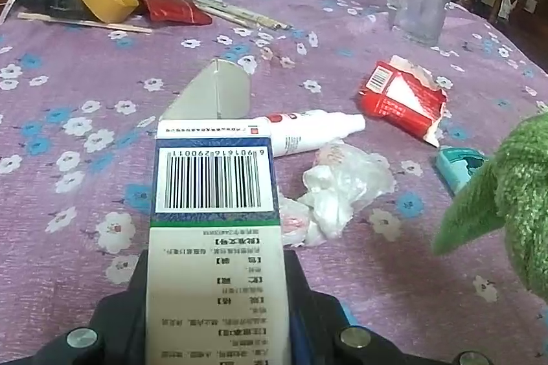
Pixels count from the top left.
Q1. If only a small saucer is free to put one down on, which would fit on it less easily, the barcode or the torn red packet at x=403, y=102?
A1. The torn red packet

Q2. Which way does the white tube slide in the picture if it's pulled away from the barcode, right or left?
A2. Right

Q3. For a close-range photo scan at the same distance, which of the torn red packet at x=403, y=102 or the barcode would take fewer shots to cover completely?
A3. The barcode

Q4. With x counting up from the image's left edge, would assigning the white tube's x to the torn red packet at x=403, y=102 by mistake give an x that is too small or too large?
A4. Too small

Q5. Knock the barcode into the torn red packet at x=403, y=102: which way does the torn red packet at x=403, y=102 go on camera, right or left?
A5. Right

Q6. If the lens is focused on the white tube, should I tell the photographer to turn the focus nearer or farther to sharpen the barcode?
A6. Nearer

